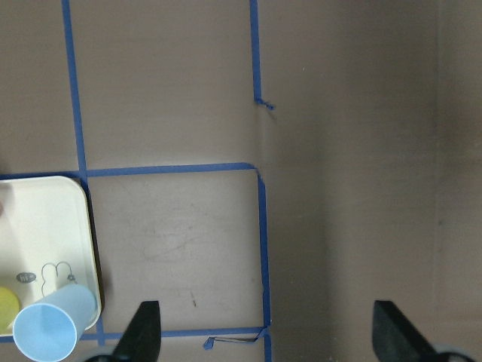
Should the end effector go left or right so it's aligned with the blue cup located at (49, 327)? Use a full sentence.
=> The lateral correction needed for the blue cup located at (49, 327) is to the left.
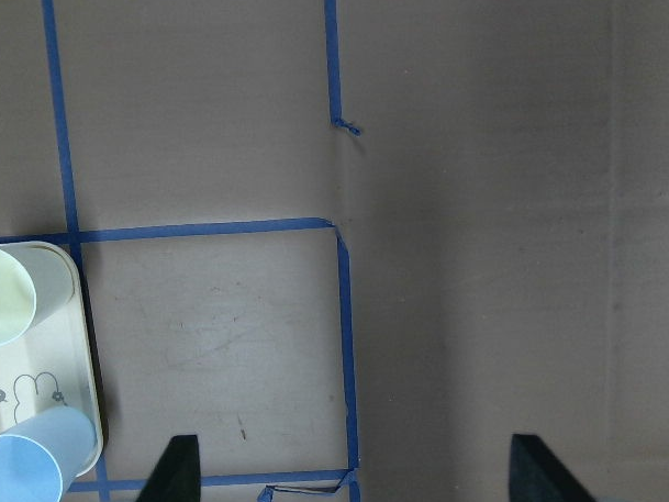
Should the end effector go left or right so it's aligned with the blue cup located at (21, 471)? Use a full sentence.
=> The lateral correction needed for the blue cup located at (21, 471) is to the left.
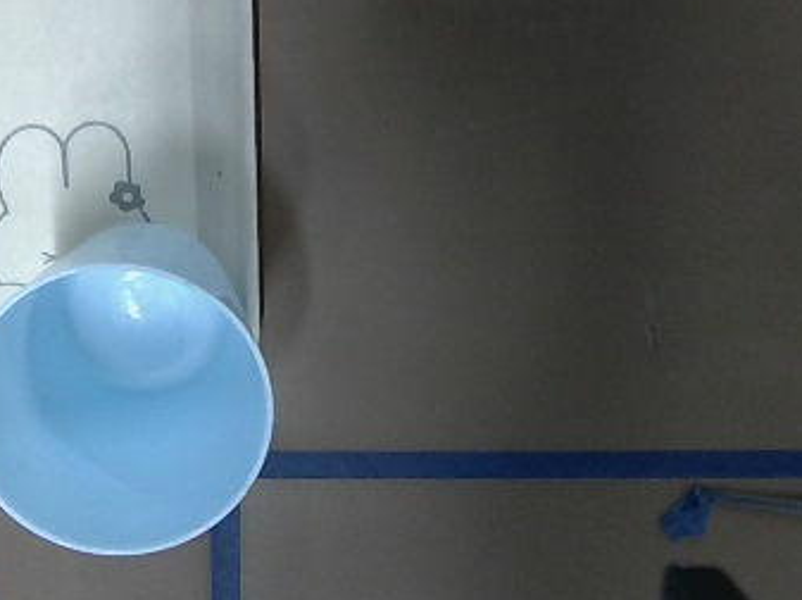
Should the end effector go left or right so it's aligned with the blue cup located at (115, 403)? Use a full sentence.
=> The lateral correction needed for the blue cup located at (115, 403) is to the left.
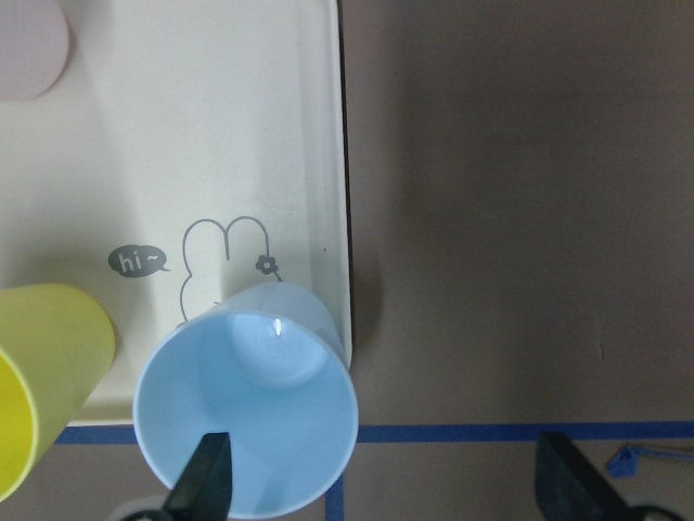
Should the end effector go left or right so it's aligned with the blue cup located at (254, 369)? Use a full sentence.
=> The lateral correction needed for the blue cup located at (254, 369) is to the left.
